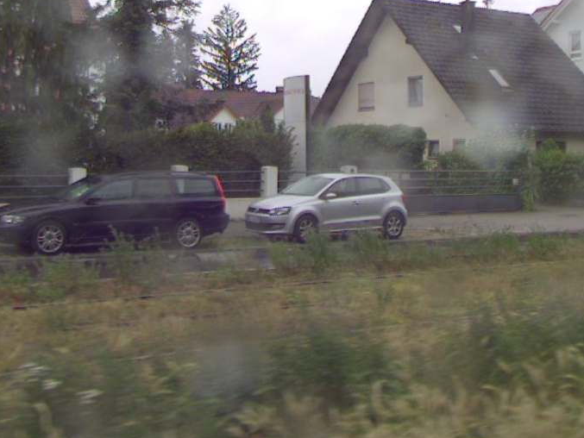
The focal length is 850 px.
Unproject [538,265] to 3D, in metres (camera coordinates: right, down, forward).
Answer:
(3.39, 0.59, 12.07)

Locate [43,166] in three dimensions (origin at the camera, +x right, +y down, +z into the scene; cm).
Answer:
(-606, -121, 2031)

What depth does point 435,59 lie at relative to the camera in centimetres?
3605

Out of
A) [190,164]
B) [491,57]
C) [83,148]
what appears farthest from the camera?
[491,57]

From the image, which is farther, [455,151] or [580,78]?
[580,78]

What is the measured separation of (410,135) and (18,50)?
1756 centimetres

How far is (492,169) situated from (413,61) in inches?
373

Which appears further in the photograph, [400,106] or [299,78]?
[400,106]

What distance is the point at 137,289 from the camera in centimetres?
997

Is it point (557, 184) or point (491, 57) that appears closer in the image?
point (557, 184)

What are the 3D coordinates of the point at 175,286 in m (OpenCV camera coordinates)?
(-1.37, 0.75, 9.93)

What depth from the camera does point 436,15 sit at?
1539 inches

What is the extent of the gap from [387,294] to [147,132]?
13841mm

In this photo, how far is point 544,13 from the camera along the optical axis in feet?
159

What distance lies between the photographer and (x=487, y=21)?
41116 mm

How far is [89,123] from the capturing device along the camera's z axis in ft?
68.5

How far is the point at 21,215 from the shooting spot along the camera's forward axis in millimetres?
14843

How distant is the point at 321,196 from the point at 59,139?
265 inches

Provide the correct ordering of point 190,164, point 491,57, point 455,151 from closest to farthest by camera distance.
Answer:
point 190,164 → point 455,151 → point 491,57

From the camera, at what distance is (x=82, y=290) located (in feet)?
32.7

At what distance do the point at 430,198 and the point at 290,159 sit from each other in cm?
494

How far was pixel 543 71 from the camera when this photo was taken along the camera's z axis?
39562 millimetres

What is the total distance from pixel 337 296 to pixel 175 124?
1456 centimetres
